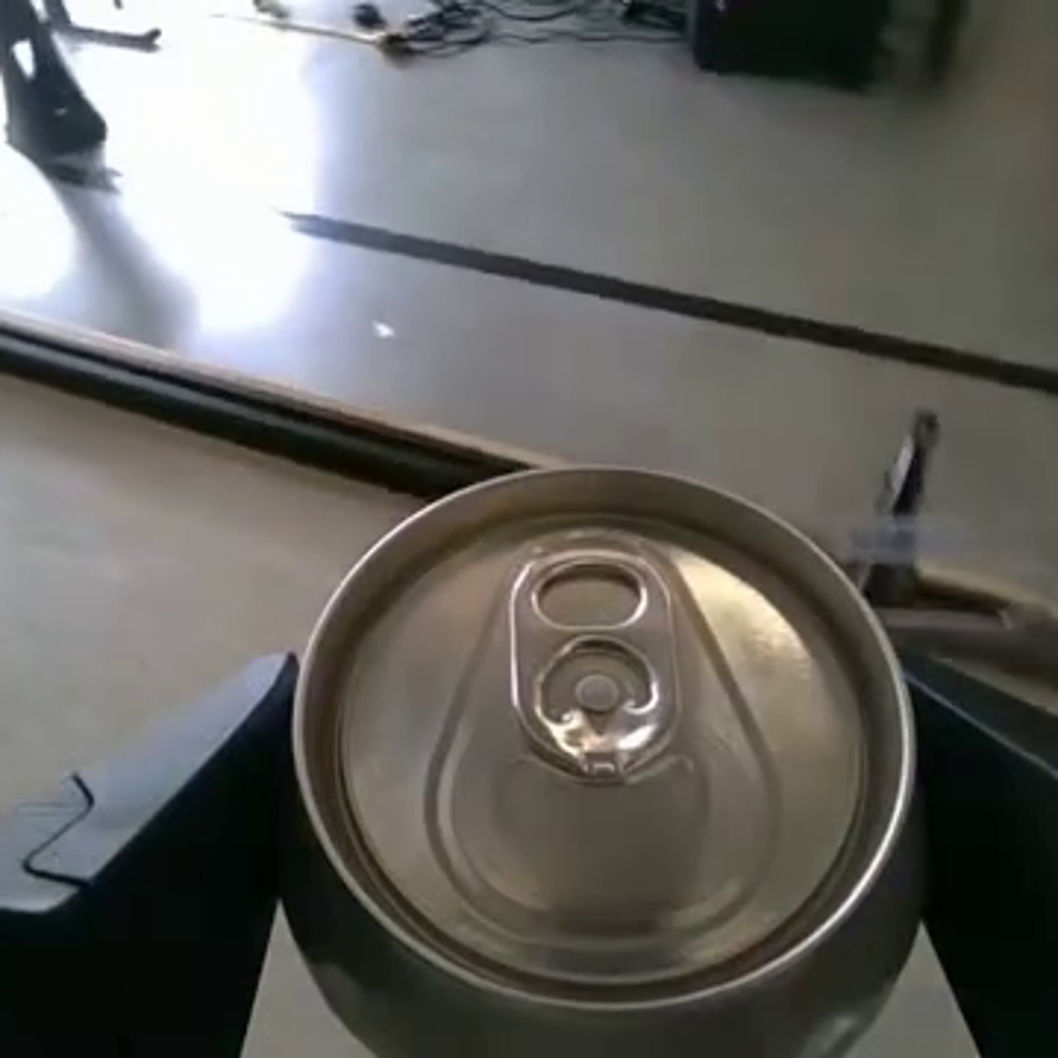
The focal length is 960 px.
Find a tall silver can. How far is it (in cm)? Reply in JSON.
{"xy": [603, 868], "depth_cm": 8.6}
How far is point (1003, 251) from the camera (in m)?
1.740
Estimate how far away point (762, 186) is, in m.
1.902
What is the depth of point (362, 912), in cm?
8.3
